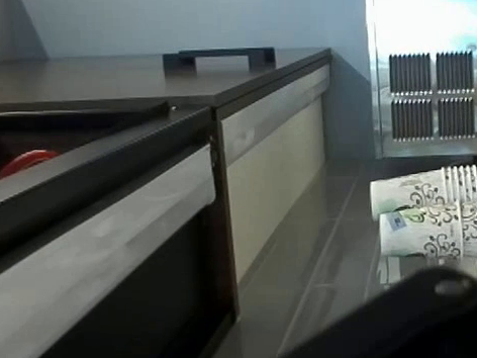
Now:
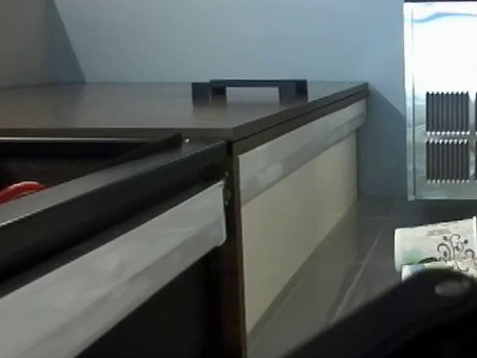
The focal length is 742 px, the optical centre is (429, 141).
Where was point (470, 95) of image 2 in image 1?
[431, 56]
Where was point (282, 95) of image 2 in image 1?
[251, 63]
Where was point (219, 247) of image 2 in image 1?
[209, 206]
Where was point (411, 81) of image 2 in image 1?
[374, 45]
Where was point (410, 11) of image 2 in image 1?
out of view
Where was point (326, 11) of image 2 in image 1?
out of view
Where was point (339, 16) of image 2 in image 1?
out of view
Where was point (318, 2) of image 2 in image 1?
out of view
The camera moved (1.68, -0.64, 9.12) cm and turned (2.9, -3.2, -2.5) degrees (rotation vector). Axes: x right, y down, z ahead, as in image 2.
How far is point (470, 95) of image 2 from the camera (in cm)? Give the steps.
Match in image 1: (431, 56)
Lens distortion: small
Corrected for the turn = (431, 56) rotated by (-2.9, 3.2, 2.5) degrees = (475, 95)
Disparity in x = 475 - 470 = 5 px, too small to triangulate
Estimated depth ≈ 186.4 cm
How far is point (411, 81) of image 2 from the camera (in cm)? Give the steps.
Match in image 1: (374, 45)
Lens distortion: small
Corrected for the turn = (374, 45) rotated by (-2.9, 3.2, 2.5) degrees = (419, 82)
Disparity in x = 419 - 411 = 8 px, too small to triangulate
Estimated depth ≈ 187.2 cm
